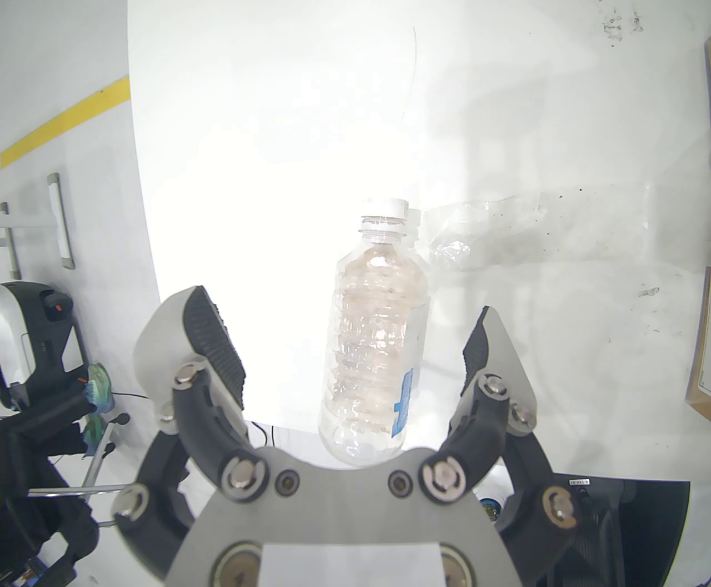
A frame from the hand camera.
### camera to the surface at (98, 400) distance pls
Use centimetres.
about 130.1cm

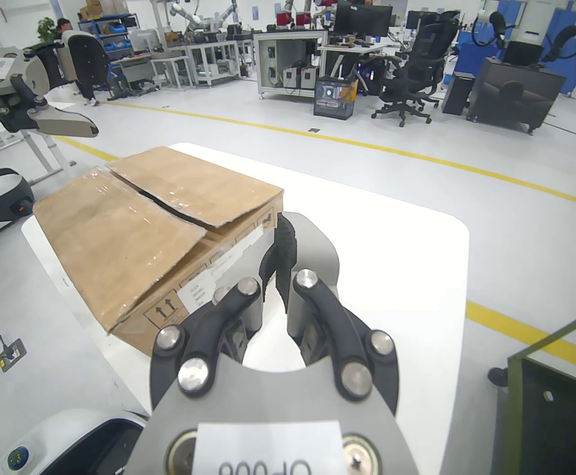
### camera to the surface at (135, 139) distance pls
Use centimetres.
about 256.1cm

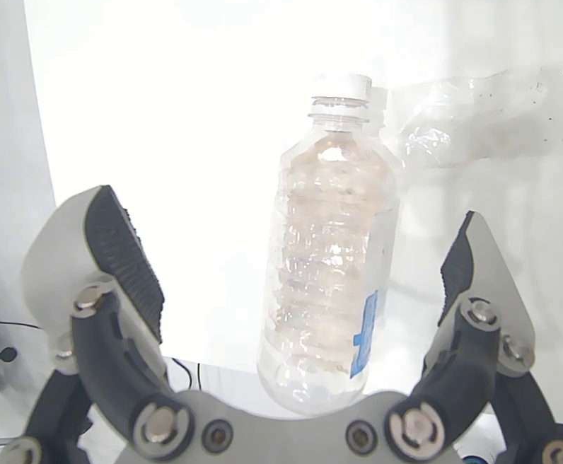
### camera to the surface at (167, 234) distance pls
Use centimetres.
about 26.4cm

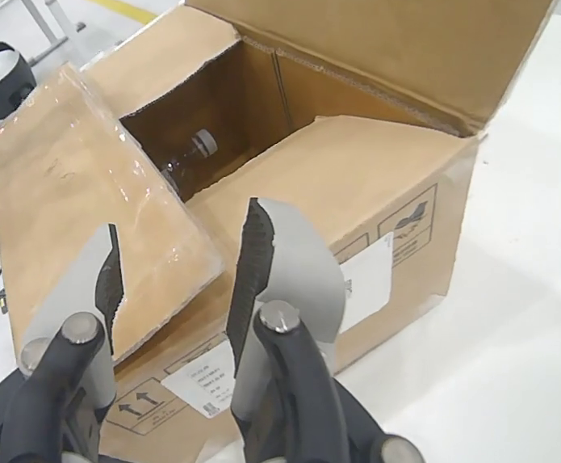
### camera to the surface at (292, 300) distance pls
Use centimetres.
about 9.3cm

